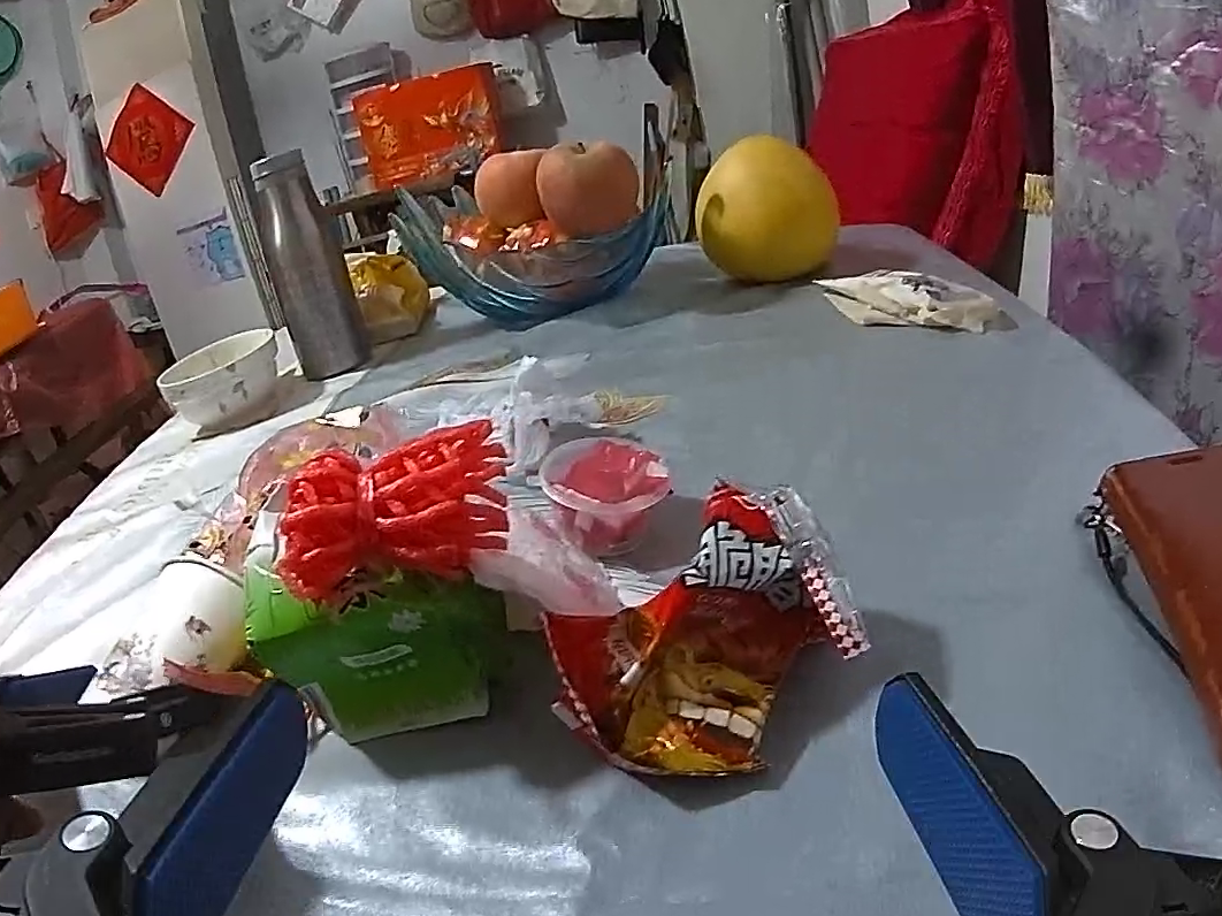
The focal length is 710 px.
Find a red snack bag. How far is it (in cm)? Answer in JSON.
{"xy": [670, 685], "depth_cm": 20.8}
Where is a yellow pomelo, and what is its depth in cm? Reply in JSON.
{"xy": [765, 222], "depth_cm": 54.8}
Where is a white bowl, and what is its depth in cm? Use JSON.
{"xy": [222, 383], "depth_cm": 52.4}
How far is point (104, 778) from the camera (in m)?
0.170
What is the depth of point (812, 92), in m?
1.992
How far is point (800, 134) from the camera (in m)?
2.069
